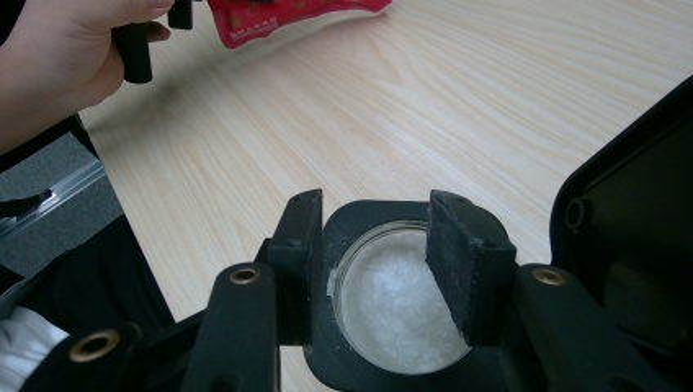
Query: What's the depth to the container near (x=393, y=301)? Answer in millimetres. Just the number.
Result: 143
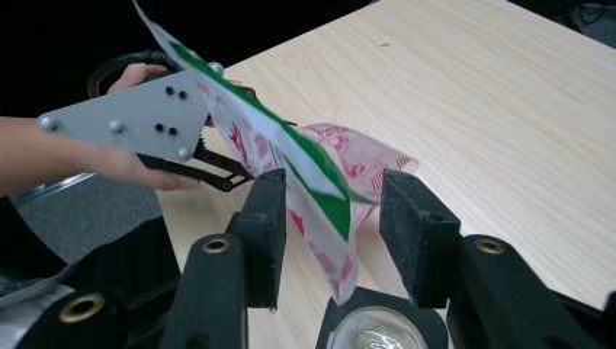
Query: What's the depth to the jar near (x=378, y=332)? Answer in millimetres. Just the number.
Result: 200
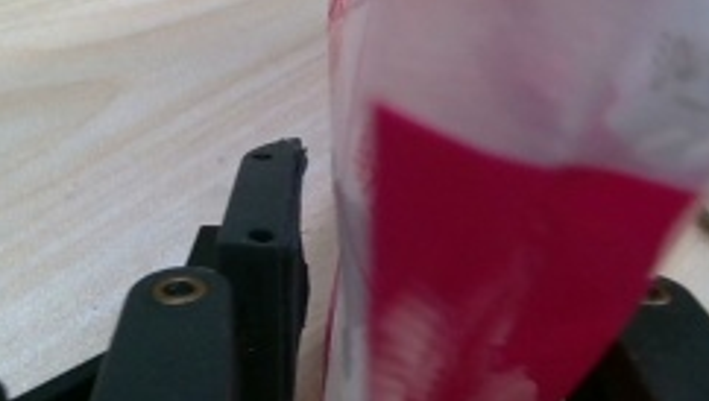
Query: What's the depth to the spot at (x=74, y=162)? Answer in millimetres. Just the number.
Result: 137
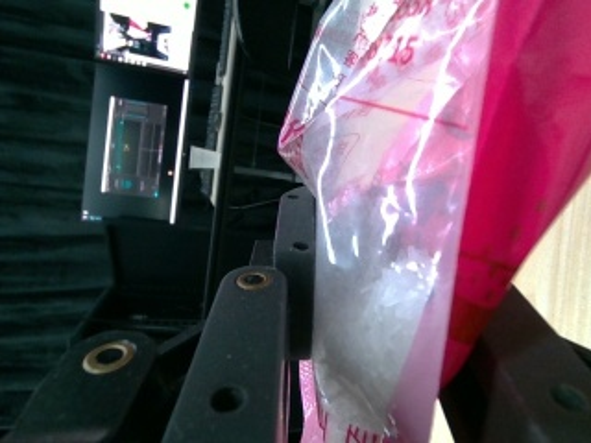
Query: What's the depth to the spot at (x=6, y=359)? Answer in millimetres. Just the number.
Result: 1770
